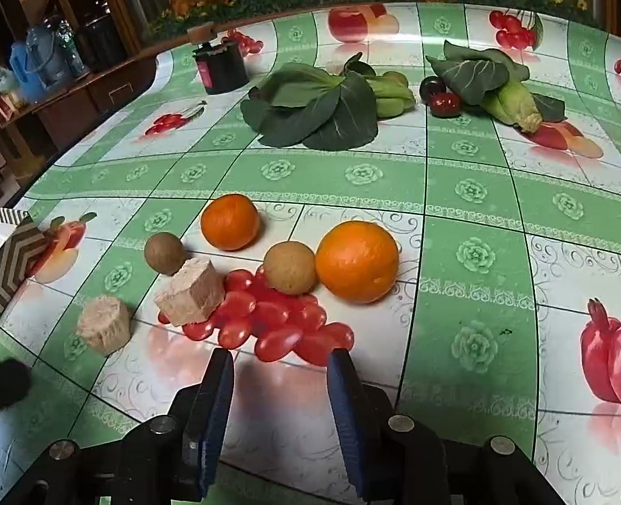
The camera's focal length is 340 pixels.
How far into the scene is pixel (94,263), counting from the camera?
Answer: 19.7 cm
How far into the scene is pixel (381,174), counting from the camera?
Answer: 20.8 cm
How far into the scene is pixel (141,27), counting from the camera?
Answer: 104.1 cm
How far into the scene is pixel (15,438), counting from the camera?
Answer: 11.2 cm
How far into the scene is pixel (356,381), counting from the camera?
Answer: 9.8 cm
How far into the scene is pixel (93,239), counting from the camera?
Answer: 21.7 cm
